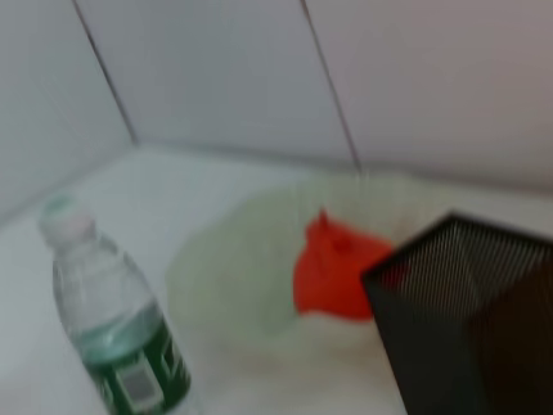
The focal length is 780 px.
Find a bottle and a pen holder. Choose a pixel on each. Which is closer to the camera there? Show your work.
Bottle: pixel (116, 344), depth ≈ 47.7 cm
Pen holder: pixel (480, 332), depth ≈ 35.8 cm
Comparison: 35.8 < 47.7
Answer: pen holder
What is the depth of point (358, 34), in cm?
70.3
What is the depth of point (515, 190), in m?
0.652
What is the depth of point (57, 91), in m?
1.040
